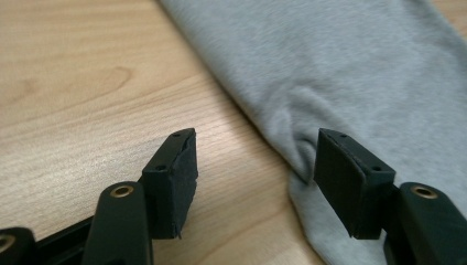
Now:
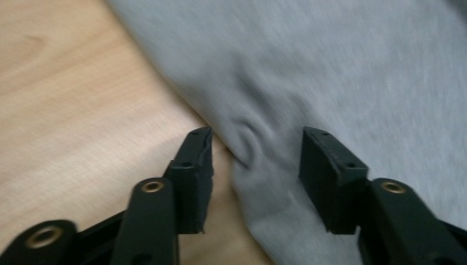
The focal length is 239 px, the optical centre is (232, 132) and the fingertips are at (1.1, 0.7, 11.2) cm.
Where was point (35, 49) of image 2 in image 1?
[123, 79]
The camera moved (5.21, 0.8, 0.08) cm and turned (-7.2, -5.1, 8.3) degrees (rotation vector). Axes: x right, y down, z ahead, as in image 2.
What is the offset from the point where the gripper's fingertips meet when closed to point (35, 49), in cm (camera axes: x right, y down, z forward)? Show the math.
In image 1: (123, 79)
Lens distortion: small
Without the rotation = (123, 79) rotated by (7.2, 5.1, -8.3) degrees = (136, 64)
Disparity in x = 136 - 35 = 101 px
Pixels from centre = 136 - 232 = -96 px
Depth = (focal length × move right - pixels from centre × move ahead) / disparity = (239 × 5.21 - (-96) × 0.08) / 101 = (1245.19 - (-7.68)) / 101 = 1252.87 / 101 = 12.4 cm
Right of the camera = (x - centre x) × depth / focal length = (35 - 232) × 12.4 / 239 = -10.2 cm
Down from the camera = (y - centre y) × depth / focal length = (49 - 132) × 12.4 / 239 = -4.3 cm
From the fingertips = (right, down, depth) - fingertips = (-10.2, -4.3, 12.4) - (1.1, 0.7, 11.2) = (-11.3, -5.0, 1.2) cm
Would the fingertips close on that exact spot? no
